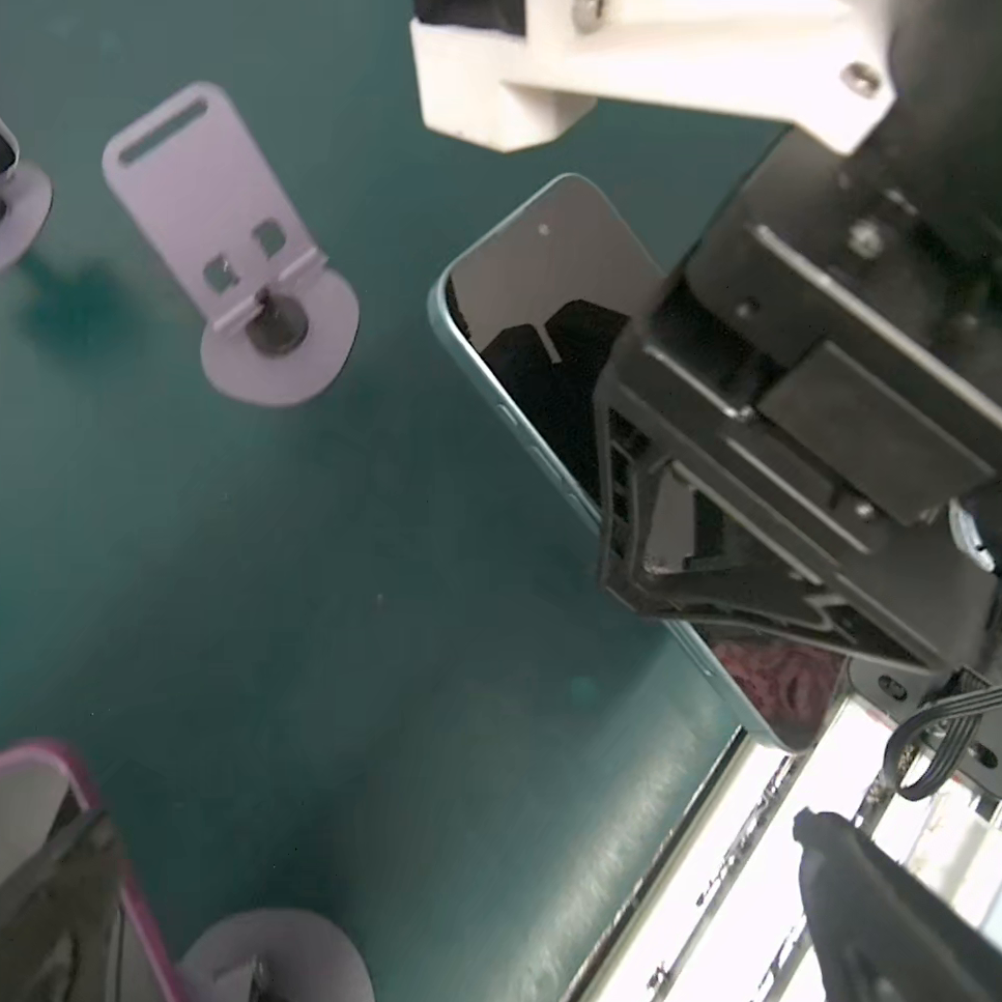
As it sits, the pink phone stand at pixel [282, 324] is 0.11 m tall.
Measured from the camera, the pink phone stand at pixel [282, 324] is 0.37 m away.
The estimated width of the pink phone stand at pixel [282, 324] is 0.06 m.
